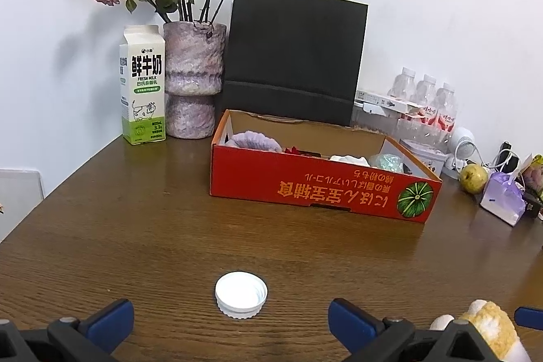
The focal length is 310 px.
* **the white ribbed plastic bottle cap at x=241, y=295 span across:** 4.1 cm.
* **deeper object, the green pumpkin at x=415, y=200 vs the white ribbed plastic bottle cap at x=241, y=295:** The green pumpkin.
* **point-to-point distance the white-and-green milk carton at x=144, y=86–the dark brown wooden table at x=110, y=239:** 33.3 cm.
